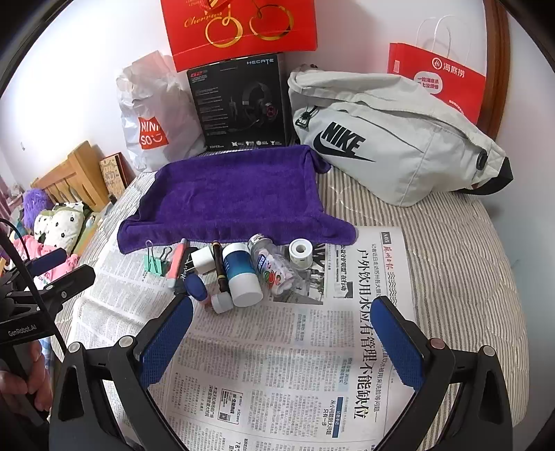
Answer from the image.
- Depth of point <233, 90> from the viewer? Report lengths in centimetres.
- 37.3 centimeters.
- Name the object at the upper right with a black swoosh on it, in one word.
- Bag
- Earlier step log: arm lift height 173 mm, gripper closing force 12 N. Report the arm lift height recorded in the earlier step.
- 173 mm
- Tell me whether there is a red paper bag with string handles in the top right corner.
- Yes, there is a red paper bag with handles there.
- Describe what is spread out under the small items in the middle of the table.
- The small items are lying on a spread-out newspaper.
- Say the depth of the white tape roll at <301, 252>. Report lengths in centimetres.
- 26.7 centimeters.
